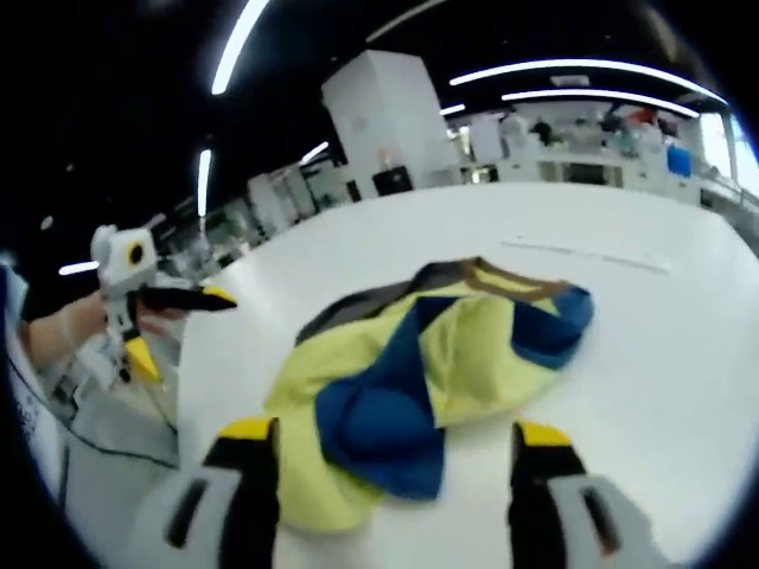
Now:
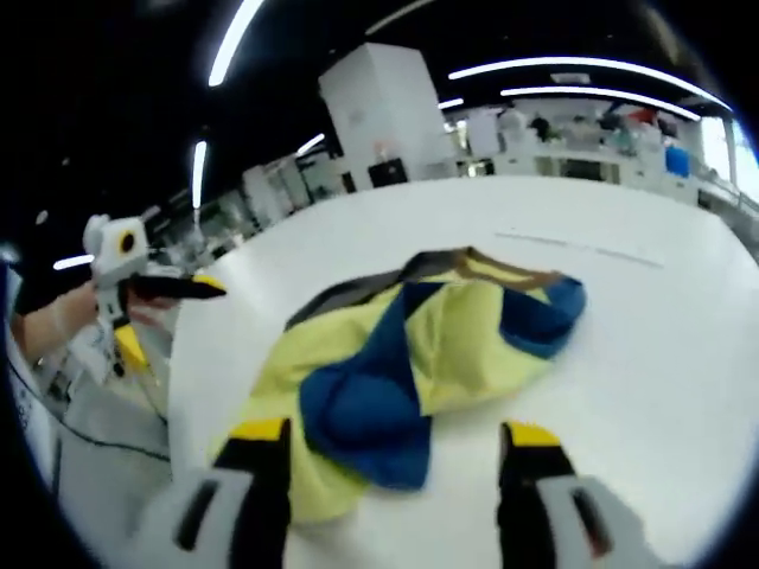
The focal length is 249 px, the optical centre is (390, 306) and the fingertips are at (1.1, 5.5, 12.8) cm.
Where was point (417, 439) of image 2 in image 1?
[431, 450]
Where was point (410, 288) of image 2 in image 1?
[423, 303]
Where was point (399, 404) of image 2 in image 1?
[413, 418]
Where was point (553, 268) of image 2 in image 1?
[560, 277]
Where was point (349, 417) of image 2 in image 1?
[363, 431]
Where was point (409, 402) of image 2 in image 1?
[423, 416]
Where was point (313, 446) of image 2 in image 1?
[329, 458]
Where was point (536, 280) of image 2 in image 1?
[544, 290]
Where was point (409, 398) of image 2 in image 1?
[423, 412]
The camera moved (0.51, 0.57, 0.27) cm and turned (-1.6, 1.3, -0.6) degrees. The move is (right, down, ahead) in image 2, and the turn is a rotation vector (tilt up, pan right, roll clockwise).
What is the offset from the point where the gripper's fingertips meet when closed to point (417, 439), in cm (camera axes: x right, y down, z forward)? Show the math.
Same point in image 1: (431, 450)
Lens distortion: too large to triangulate
Depth ~ 14.3 cm
Right of the camera ~ 1.7 cm
Down from the camera ~ 8.5 cm
From the fingertips = (right, down, depth) - fingertips = (1.7, 8.5, 14.3) - (1.1, 5.5, 12.8) = (0.6, 3.0, 1.5) cm
Between the fingers? no
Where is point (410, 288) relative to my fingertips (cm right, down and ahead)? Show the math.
Same point in image 1: (423, 303)
Lens distortion: small
Corrected for the turn = (423, 303) rotated by (1.6, -1.3, 0.6) degrees = (417, 296)
Parallax in y = 296 - 288 = 8 px, too small to triangulate
Depth ~ 17.0 cm
Right of the camera = (x - centre x) * depth / focal length = (410 - 390) * 17.0 / 249 = 1.4 cm
Down from the camera = (y - centre y) * depth / focal length = (288 - 306) * 17.0 / 249 = -1.2 cm
From the fingertips = (right, down, depth) - fingertips = (1.4, -1.2, 17.0) - (1.1, 5.5, 12.8) = (0.3, -6.7, 4.2) cm
Between the fingers? no
